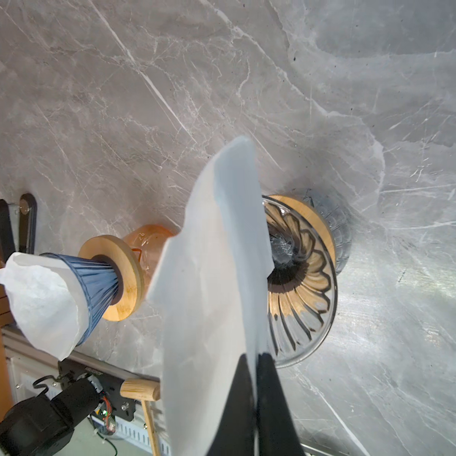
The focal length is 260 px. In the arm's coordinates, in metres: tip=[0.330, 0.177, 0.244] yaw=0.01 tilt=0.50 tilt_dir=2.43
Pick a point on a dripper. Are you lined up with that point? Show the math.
Dripper: pixel (298, 284)
Where the gripper would land: (312, 270)
Gap right in the image ≈ -0.011 m
Gap up in the image ≈ -0.012 m
Image right, in the arm's axes = (cos(yaw), sin(yaw)) = (cos(0.01), sin(0.01)) = (1.000, 0.010)
Image up, in the arm's axes = (-sin(yaw), cos(yaw)) = (-0.010, 1.000)
Move = gap right × image right + gap up × image up = -0.011 × (1.000, 0.010) + (-0.012) × (-0.010, 1.000) = (-0.011, -0.012) m
New position = tip + move = (0.330, 0.177) + (-0.011, -0.012) = (0.319, 0.165) m
Distance to move = √((-0.011)² + (-0.012)²) = 0.016 m
Lined up (within 0.02 m)? 0.016 < 0.02, so yes
